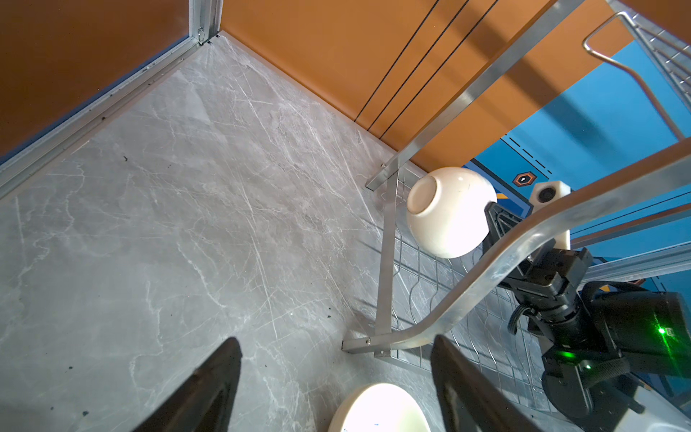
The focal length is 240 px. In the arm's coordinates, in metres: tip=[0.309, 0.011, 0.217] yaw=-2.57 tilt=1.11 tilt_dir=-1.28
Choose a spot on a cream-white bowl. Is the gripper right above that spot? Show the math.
Cream-white bowl: at (450, 197)
Going straight down, the gripper lands at: (239, 367)
Gap right in the picture ~ 0.177 m
Gap up in the picture ~ 0.162 m
Picture right, in the arm's axes = (cos(yaw), sin(yaw)) = (cos(-2.57), sin(-2.57)) = (-0.841, -0.541)
Picture up, in the arm's axes = (-sin(yaw), cos(yaw)) = (0.541, -0.841)
Move = gap right * picture right + gap up * picture up = 0.177 * (-0.841, -0.541) + 0.162 * (0.541, -0.841) = (-0.061, -0.232) m
Target = tip + move = (0.309, 0.011) + (-0.061, -0.232) = (0.248, -0.221) m
Distance to move = sqrt((-0.061)**2 + (-0.232)**2) = 0.240 m
Lined up (within 0.02 m)? 0.240 >= 0.02, so no
